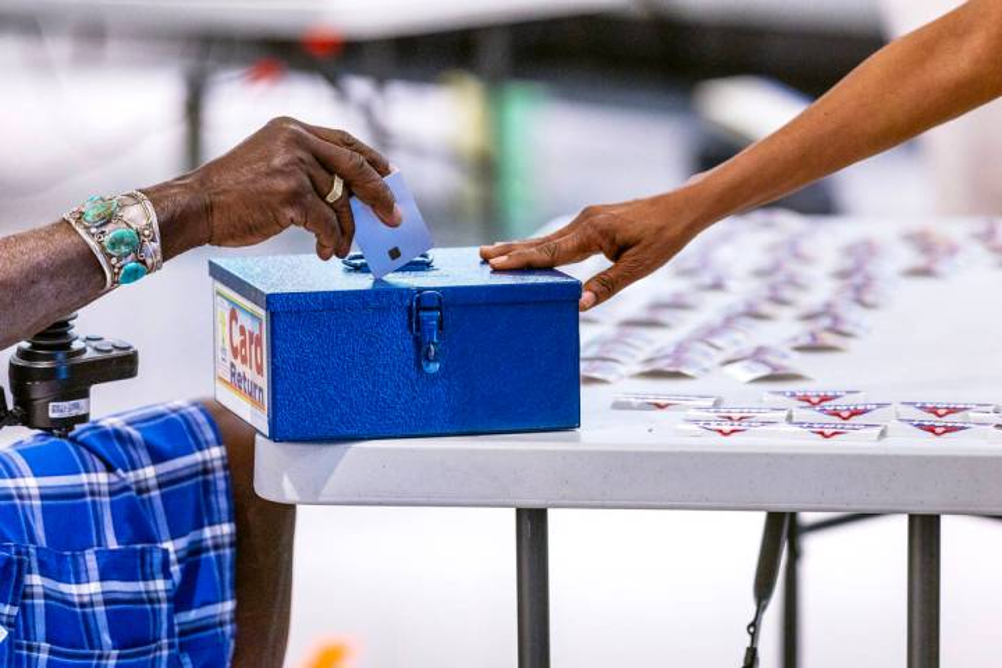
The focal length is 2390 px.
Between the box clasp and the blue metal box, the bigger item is the blue metal box.
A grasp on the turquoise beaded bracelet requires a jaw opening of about 6 cm.
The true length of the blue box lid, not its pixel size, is 29 cm.
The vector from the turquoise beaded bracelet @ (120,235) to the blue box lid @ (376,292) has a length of 24 cm.
